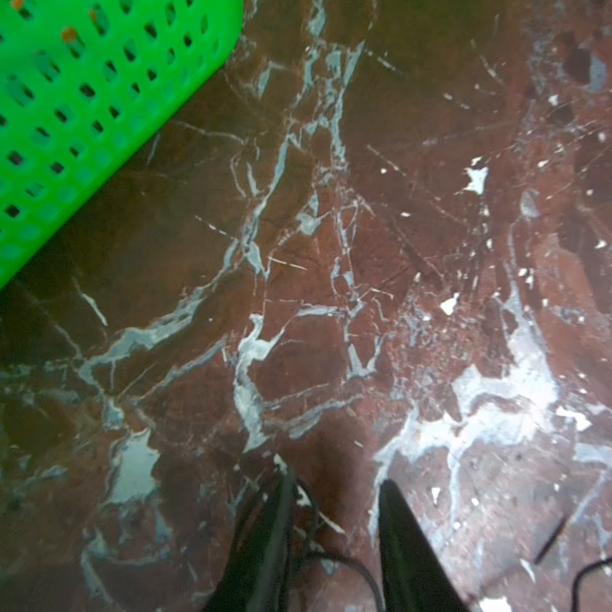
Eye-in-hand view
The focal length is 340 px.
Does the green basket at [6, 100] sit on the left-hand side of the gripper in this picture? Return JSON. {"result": true}
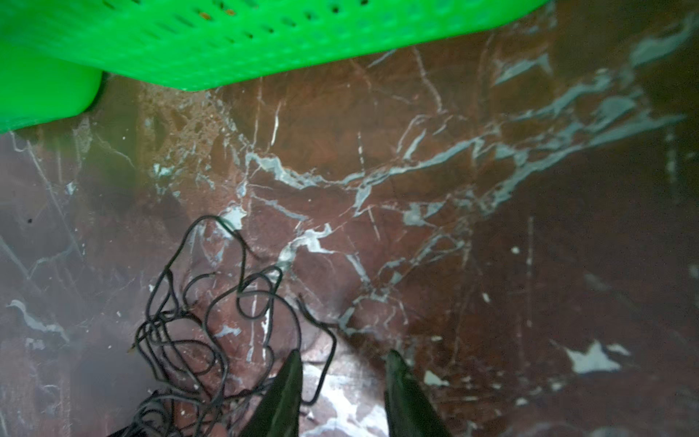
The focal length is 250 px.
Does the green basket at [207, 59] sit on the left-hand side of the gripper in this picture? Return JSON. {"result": true}
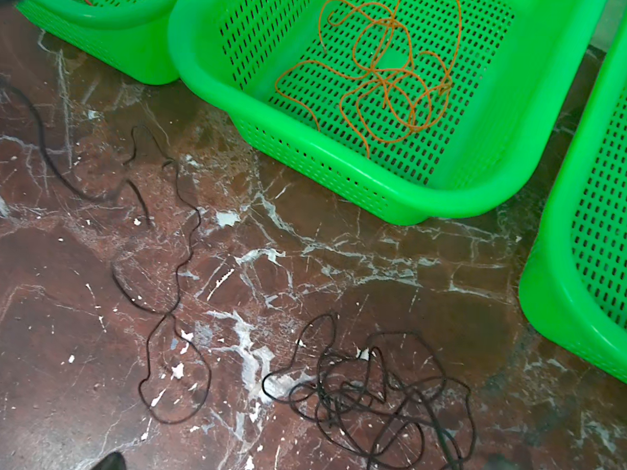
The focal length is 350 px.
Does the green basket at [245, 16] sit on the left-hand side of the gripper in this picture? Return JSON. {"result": true}
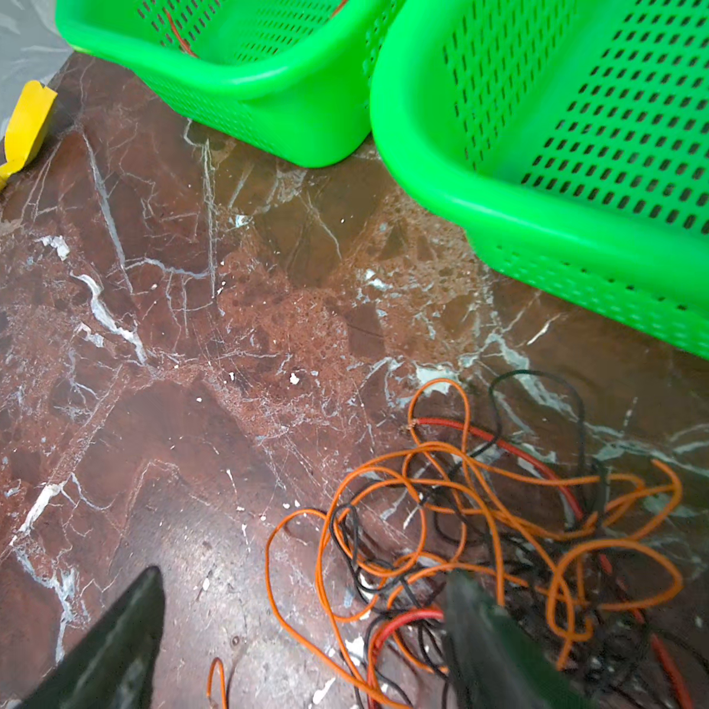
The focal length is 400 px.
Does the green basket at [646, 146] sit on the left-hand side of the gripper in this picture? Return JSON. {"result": false}
